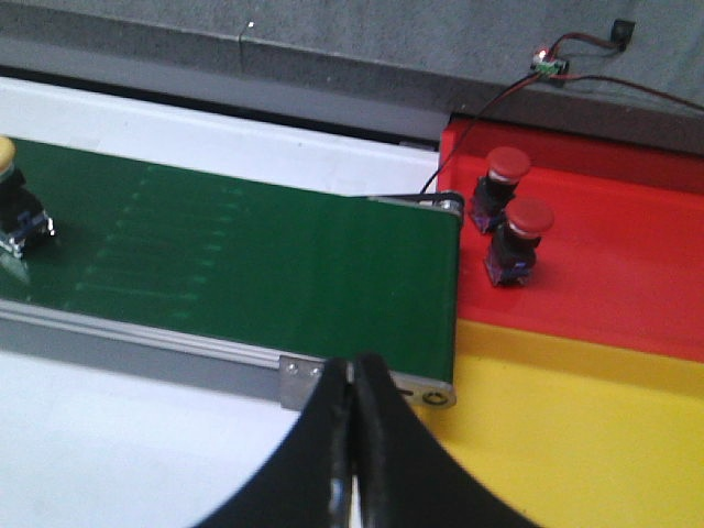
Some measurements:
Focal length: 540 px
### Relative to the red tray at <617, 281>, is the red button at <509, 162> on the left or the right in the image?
left

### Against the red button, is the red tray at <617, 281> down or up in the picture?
down

